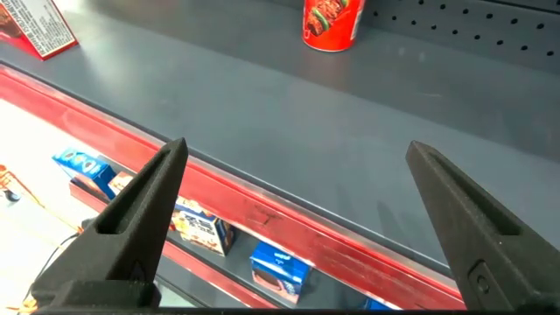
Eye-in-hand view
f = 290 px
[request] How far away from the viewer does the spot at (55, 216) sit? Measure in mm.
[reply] In camera coordinates, the spot at (55, 216) has a depth of 1196 mm.
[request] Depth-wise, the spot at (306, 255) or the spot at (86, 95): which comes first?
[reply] Out of the spot at (306, 255) and the spot at (86, 95), closest to the camera is the spot at (306, 255).
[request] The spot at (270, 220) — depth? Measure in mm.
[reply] From the viewpoint of this photo, the spot at (270, 220) is 239 mm away.
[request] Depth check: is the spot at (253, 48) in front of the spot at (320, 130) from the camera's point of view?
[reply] No.
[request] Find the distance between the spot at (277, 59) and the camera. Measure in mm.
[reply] The spot at (277, 59) lies at roughly 348 mm from the camera.
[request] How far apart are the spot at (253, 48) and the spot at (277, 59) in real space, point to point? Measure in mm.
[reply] Straight-line distance, the spot at (253, 48) to the spot at (277, 59): 38 mm.
